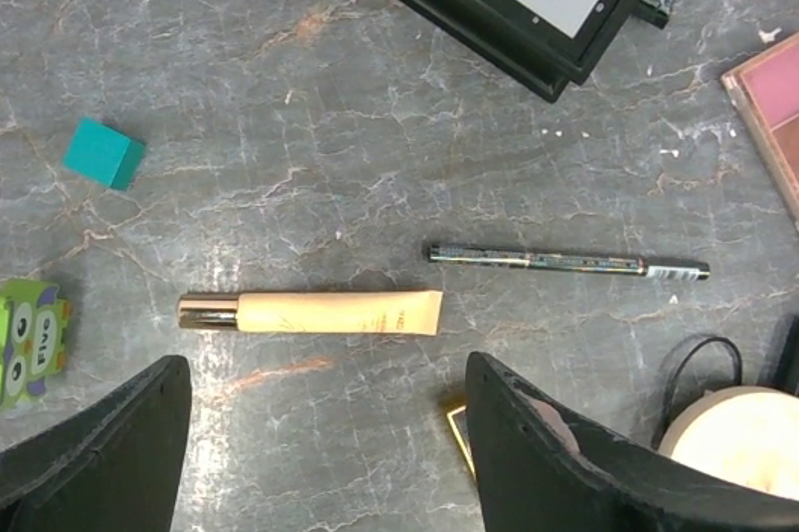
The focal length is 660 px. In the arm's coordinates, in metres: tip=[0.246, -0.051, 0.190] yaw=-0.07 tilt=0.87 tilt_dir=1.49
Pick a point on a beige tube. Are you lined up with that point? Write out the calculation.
Beige tube: at (330, 313)
Where the gripper would land if lowered straight down: (323, 322)
Error right in the image: about 0.003 m
Error up in the image: about 0.004 m
Image right, in the arm's axes = (cos(yaw), sin(yaw)) = (cos(-0.07), sin(-0.07)) = (0.998, -0.070)
Image up, in the arm's axes = (-sin(yaw), cos(yaw)) = (0.070, 0.998)
Move = error right * image right + error up * image up = 0.003 * (0.998, -0.070) + 0.004 * (0.070, 0.998) = (0.003, 0.004) m
Goal = tip + move = (0.246, -0.051) + (0.003, 0.004) = (0.249, -0.047) m
Length of the move = sqrt(0.003^2 + 0.004^2) = 0.005 m
Lined up (within 0.02 m)? 0.005 < 0.02, so yes
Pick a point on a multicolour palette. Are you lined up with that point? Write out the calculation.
Multicolour palette: at (787, 94)
Where the gripper would land if lowered straight down: (323, 322)
Error right in the image: about 0.231 m
Error up in the image: about 0.110 m
Image right, in the arm's axes = (cos(yaw), sin(yaw)) = (cos(-0.07), sin(-0.07)) = (0.998, -0.070)
Image up, in the arm's axes = (-sin(yaw), cos(yaw)) = (0.070, 0.998)
Move = error right * image right + error up * image up = 0.231 * (0.998, -0.070) + 0.110 * (0.070, 0.998) = (0.238, 0.094) m
Goal = tip + move = (0.246, -0.051) + (0.238, 0.094) = (0.484, 0.043) m
Length of the move = sqrt(0.238^2 + 0.094^2) = 0.256 m
Lined up (within 0.02 m)? 0.256 >= 0.02, so no
